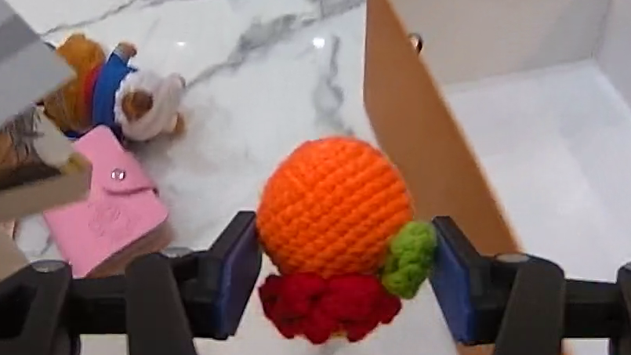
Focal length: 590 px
**Question:** In a horizontally flipped copy of this photo, which side would the pink pouch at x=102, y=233 be on compared with the crocheted orange at x=332, y=208, left or right?
(A) right
(B) left
**Answer:** A

**Question:** Suppose a cable pulls the pink pouch and the crocheted orange at x=332, y=208 toward the lens at the same speed. Does the pink pouch arrive first?
(A) no
(B) yes
**Answer:** A

**Question:** If the crocheted orange at x=332, y=208 is pushed straight away from the pink pouch, which way does the crocheted orange at x=332, y=208 slide in the image, right or left?
(A) right
(B) left
**Answer:** A

